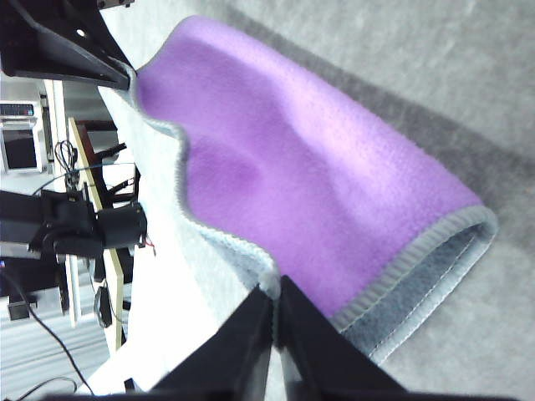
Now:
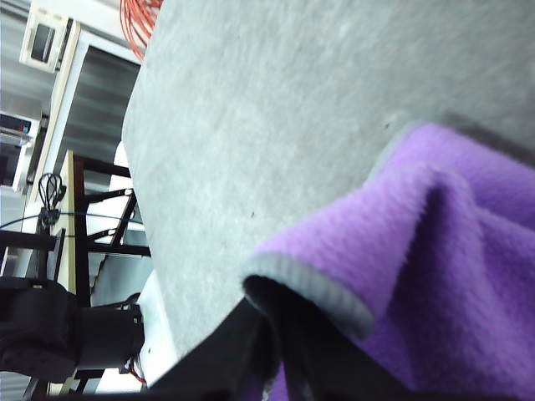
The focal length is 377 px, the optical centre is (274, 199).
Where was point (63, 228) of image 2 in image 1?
[85, 181]
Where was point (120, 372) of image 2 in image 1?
[139, 246]
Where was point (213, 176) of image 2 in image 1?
hidden
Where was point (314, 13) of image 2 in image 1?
out of view
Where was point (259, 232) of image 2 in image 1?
hidden
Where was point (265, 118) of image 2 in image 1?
[162, 37]
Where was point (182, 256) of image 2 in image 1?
[149, 154]
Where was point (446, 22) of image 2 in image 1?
out of view
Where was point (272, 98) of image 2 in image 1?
[162, 21]
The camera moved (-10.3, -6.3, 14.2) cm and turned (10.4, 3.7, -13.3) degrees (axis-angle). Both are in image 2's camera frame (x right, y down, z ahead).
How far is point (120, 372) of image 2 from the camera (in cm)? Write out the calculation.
Match in image 1: (139, 246)
Lens distortion: small
Corrected for the turn = (139, 246) rotated by (-10.4, -3.7, 13.3) degrees = (90, 282)
Parallax in y = 282 - 372 = -90 px
Pixels from centre = 282 - 199 = 83 px
Depth = (focal length * move down - pixels from centre * move ahead) / parallax = (377 * (-6.3) - 83 * 14.2) / (-90) = (-2375.1 - 1178.6) / (-90) = -3553.7 / (-90) = 39.5 cm
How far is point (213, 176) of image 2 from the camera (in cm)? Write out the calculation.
Match in image 1: hidden, so can't triangulate
Depth ≈ 32.9 cm
